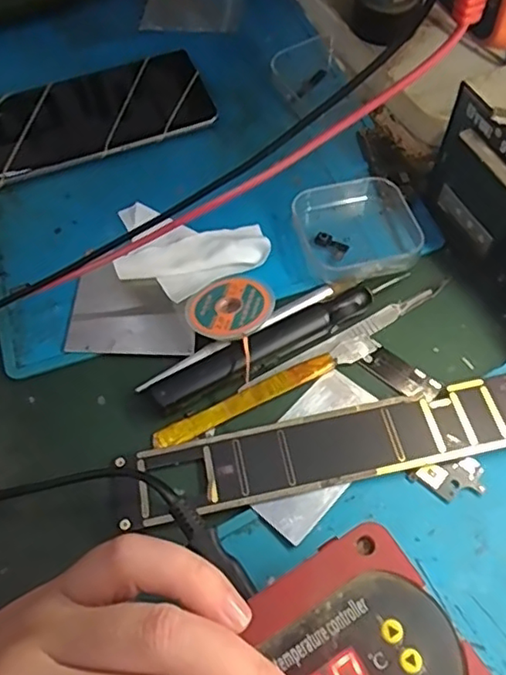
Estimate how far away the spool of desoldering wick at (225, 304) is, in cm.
30.4
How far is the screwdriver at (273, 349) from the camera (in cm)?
30.0
